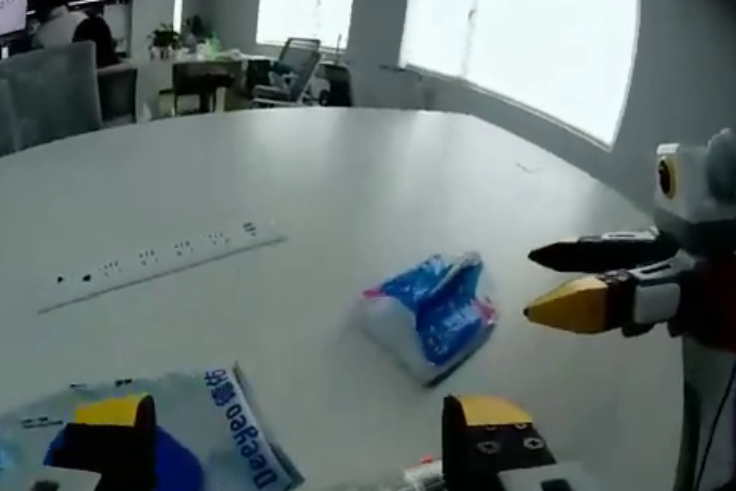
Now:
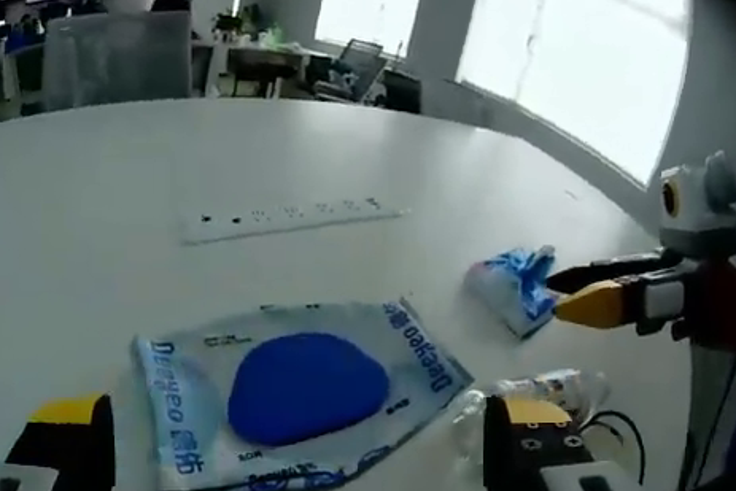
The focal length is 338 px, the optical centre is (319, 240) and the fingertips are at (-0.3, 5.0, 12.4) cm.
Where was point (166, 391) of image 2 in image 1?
out of view
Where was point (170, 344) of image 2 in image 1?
out of view
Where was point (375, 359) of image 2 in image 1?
[186, 446]
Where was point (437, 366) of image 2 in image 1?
[259, 457]
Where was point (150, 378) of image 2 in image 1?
out of view
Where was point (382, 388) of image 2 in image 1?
[194, 479]
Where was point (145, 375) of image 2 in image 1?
out of view
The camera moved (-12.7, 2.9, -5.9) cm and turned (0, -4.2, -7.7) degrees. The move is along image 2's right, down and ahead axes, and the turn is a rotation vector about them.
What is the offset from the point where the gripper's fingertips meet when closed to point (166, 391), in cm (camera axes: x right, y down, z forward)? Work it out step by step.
In image 1: out of view, so can't triangulate
Depth by eye ≈ 18.5 cm
Right of the camera ≈ -9.8 cm
Down from the camera ≈ 9.7 cm
Offset = (right, down, depth) − fingertips = (-9.8, 9.7, 18.5) − (-0.3, 5.0, 12.4) = (-9.5, 4.7, 6.1) cm
Is that point where the fingertips would close? no
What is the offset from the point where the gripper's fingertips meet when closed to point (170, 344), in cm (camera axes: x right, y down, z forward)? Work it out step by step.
In image 1: out of view, so can't triangulate
Depth by eye ≈ 21.9 cm
Right of the camera ≈ -10.7 cm
Down from the camera ≈ 7.5 cm
Offset = (right, down, depth) − fingertips = (-10.7, 7.5, 21.9) − (-0.3, 5.0, 12.4) = (-10.4, 2.5, 9.5) cm
Is that point where the fingertips would close? no
